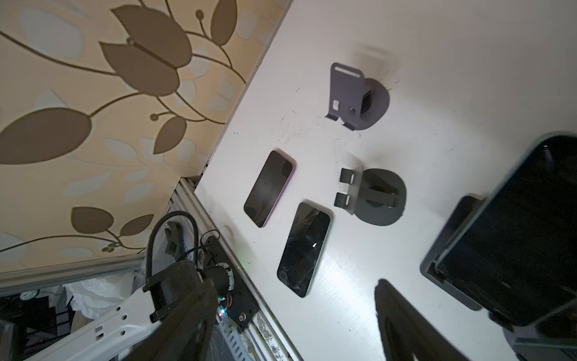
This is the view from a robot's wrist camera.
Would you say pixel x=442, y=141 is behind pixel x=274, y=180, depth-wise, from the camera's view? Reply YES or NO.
NO

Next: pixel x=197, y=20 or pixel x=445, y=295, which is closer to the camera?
pixel x=445, y=295

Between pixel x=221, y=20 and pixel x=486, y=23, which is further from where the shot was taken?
pixel x=221, y=20

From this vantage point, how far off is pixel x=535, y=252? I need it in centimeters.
14.7 cm

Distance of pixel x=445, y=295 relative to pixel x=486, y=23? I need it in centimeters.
35.0 cm

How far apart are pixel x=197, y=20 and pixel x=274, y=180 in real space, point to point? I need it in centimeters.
36.0 cm

